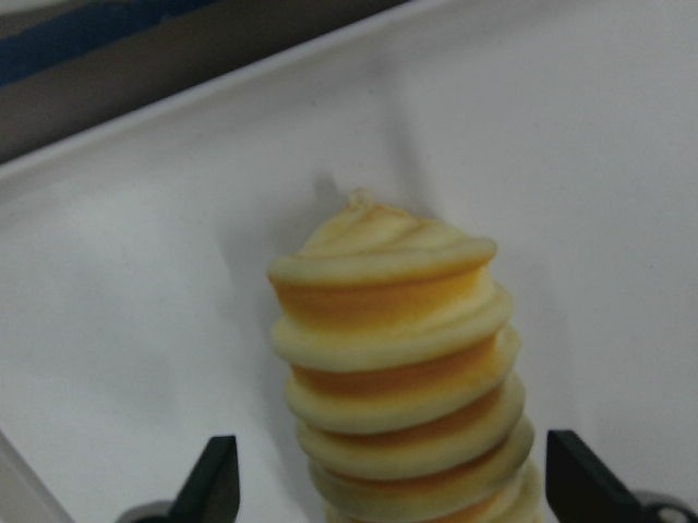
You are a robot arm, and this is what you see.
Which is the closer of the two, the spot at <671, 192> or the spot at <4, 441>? the spot at <671, 192>
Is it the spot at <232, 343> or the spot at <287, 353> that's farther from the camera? the spot at <232, 343>
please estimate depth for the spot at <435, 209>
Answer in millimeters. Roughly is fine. 146 mm
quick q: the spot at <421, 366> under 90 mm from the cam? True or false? false
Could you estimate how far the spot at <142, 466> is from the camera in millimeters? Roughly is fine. 180 mm
